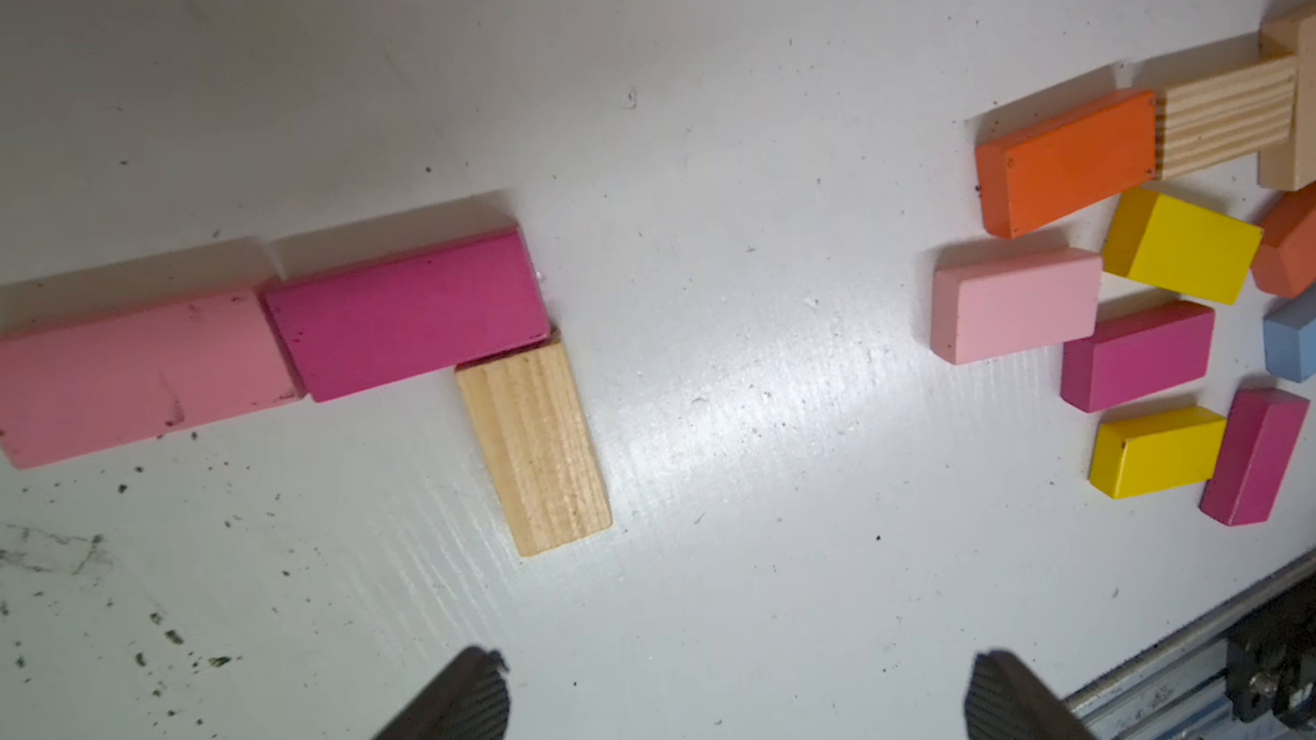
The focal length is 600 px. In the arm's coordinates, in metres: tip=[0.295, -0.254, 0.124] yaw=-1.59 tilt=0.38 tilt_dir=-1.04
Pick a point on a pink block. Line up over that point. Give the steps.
Pink block: pixel (79, 389)
Spot straight below the gripper: (633, 417)
Error right in the picture: about -0.127 m
Error up in the picture: about 0.029 m
Picture right, in the arm's axes = (cos(yaw), sin(yaw)) = (cos(-1.59), sin(-1.59)) = (-0.019, -1.000)
Picture up, in the arm's axes = (-sin(yaw), cos(yaw)) = (1.000, -0.019)
Move = error right * picture right + error up * picture up = -0.127 * (-0.019, -1.000) + 0.029 * (1.000, -0.019) = (0.031, 0.126) m
Goal = tip + move = (0.295, -0.254) + (0.031, 0.126) = (0.326, -0.128) m
Distance to move = sqrt(0.031^2 + 0.126^2) = 0.130 m
Lined up to begin with (within 0.02 m)? 0.130 >= 0.02, so no
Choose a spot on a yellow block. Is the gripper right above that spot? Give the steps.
Yellow block: pixel (1158, 451)
Spot straight below the gripper: (633, 417)
Error right in the picture: about 0.216 m
Error up in the picture: about -0.036 m
Picture right, in the arm's axes = (cos(yaw), sin(yaw)) = (cos(-1.59), sin(-1.59)) = (-0.019, -1.000)
Picture up, in the arm's axes = (-sin(yaw), cos(yaw)) = (1.000, -0.019)
Move = error right * picture right + error up * picture up = 0.216 * (-0.019, -1.000) + (-0.036) * (1.000, -0.019) = (-0.040, -0.215) m
Goal = tip + move = (0.295, -0.254) + (-0.040, -0.215) = (0.255, -0.469) m
Distance to move = sqrt((-0.040)^2 + (-0.215)^2) = 0.219 m
Lined up (within 0.02 m)? 0.219 >= 0.02, so no
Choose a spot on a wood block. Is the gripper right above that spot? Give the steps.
Wood block: pixel (1062, 165)
Spot straight below the gripper: (633, 417)
Error right in the picture: about 0.139 m
Error up in the picture: about 0.074 m
Picture right, in the arm's axes = (cos(yaw), sin(yaw)) = (cos(-1.59), sin(-1.59)) = (-0.019, -1.000)
Picture up, in the arm's axes = (-sin(yaw), cos(yaw)) = (1.000, -0.019)
Move = error right * picture right + error up * picture up = 0.139 * (-0.019, -1.000) + 0.074 * (1.000, -0.019) = (0.071, -0.140) m
Goal = tip + move = (0.295, -0.254) + (0.071, -0.140) = (0.366, -0.394) m
Distance to move = sqrt(0.071^2 + (-0.140)^2) = 0.157 m
Lined up (within 0.02 m)? 0.157 >= 0.02, so no
